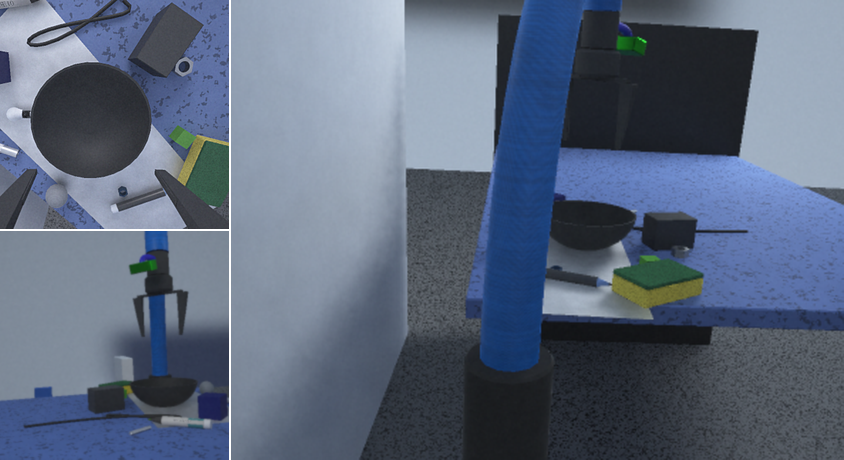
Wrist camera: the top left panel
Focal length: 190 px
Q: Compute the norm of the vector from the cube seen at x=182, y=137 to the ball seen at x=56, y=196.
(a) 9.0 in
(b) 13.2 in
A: a
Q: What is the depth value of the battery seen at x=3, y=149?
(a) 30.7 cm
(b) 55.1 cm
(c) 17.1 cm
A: a
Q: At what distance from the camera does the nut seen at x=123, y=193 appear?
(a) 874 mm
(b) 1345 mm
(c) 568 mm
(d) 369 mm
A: d
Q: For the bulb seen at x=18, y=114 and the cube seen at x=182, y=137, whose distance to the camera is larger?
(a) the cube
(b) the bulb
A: a
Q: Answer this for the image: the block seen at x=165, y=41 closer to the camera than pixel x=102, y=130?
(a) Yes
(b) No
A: a
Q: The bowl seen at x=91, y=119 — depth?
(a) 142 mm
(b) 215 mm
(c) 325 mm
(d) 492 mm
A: c
